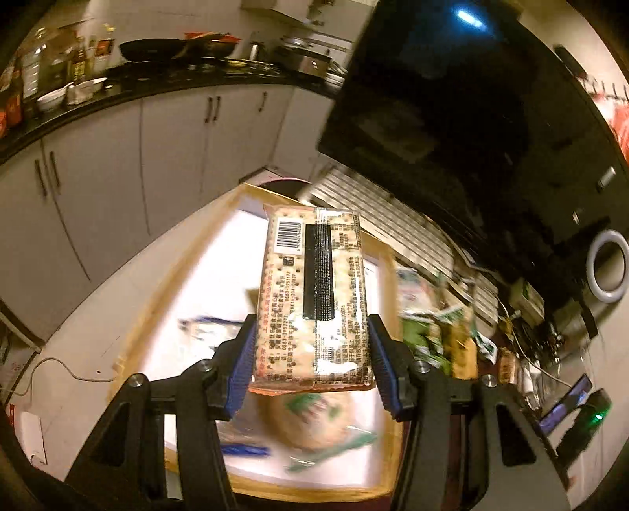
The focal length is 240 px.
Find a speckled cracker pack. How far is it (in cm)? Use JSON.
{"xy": [315, 271], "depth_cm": 12.0}
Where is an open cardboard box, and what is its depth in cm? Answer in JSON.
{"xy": [169, 283], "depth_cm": 17.8}
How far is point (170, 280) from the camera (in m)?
0.18
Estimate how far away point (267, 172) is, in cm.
169.8
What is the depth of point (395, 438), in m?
0.15
